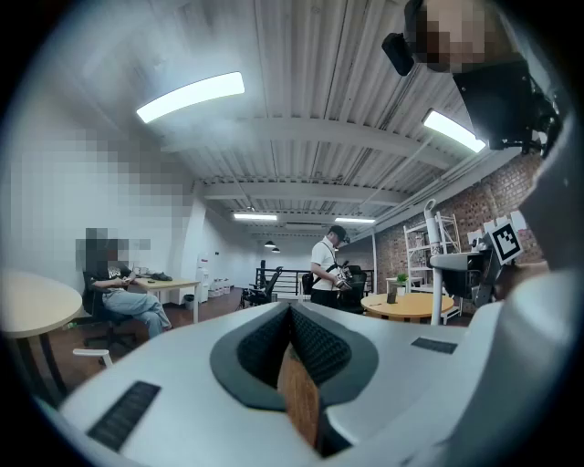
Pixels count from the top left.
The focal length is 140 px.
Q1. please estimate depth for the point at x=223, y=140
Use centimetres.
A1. 175.6 centimetres

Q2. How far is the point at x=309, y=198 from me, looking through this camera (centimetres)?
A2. 334.6 centimetres

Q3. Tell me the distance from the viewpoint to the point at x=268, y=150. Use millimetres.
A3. 2355 millimetres

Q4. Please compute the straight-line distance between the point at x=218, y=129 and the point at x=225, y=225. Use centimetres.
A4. 411.2 centimetres

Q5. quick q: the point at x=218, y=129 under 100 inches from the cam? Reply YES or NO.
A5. YES

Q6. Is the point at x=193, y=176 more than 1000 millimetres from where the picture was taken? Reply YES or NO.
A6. YES

